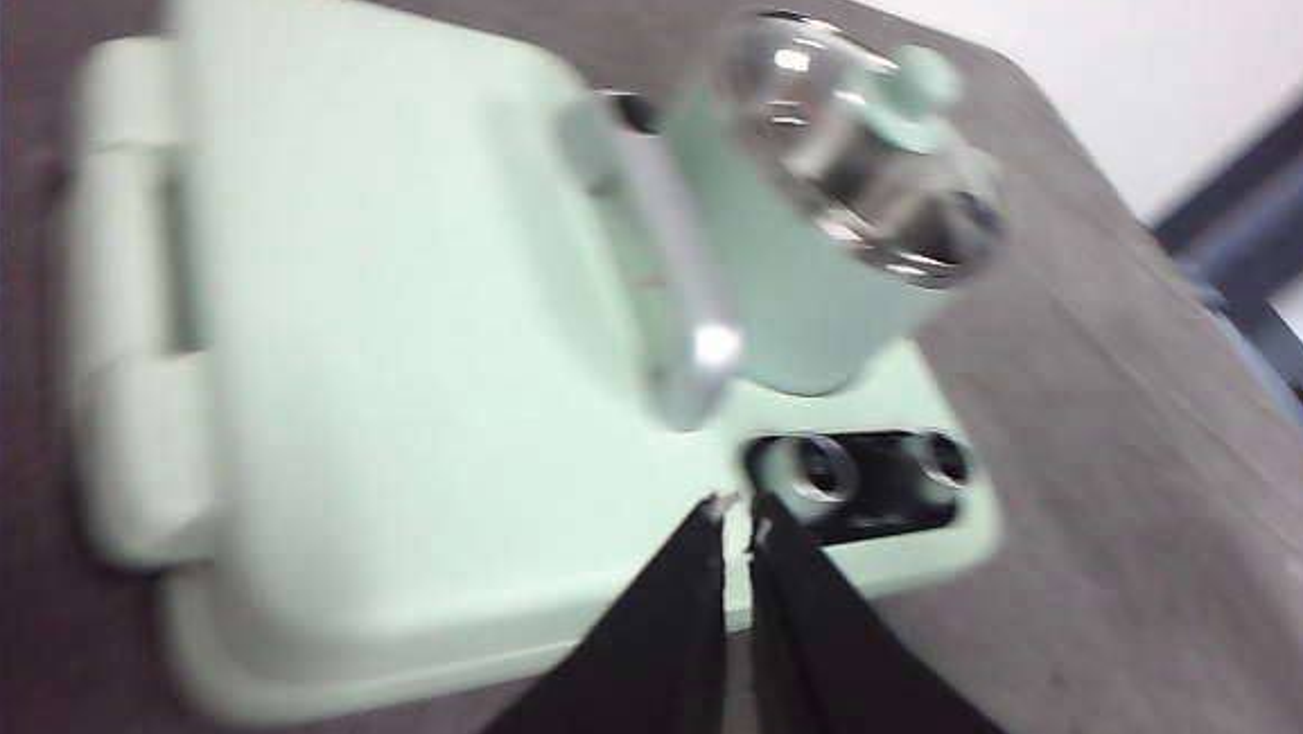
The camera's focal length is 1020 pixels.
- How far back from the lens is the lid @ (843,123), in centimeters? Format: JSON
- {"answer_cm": 43}
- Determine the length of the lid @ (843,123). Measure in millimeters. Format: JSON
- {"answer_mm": 152}
